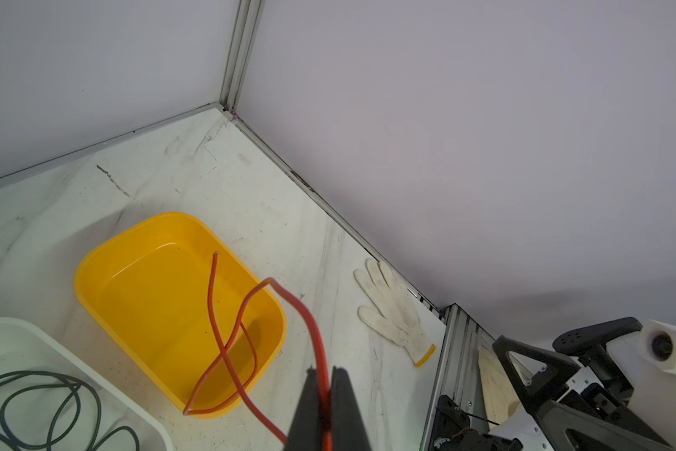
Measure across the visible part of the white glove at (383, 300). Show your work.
True size ≈ 22.2 cm
Opposite edges: (354, 271), (434, 351)
Size in pixels = √((434 − 354)² + (351 − 271)²) = 113 px
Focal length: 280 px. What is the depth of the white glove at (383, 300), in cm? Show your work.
Depth = focal length × true size ÷ size in pixels = 280 × 22.2 ÷ 113 = 55.0 cm
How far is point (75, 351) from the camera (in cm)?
33.2
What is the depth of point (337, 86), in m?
0.562
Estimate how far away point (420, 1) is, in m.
0.429
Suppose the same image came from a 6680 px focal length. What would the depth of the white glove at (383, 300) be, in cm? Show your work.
Depth = focal length × true size ÷ size in pixels = 6680 × 22.2 ÷ 113 = 1312.4 cm
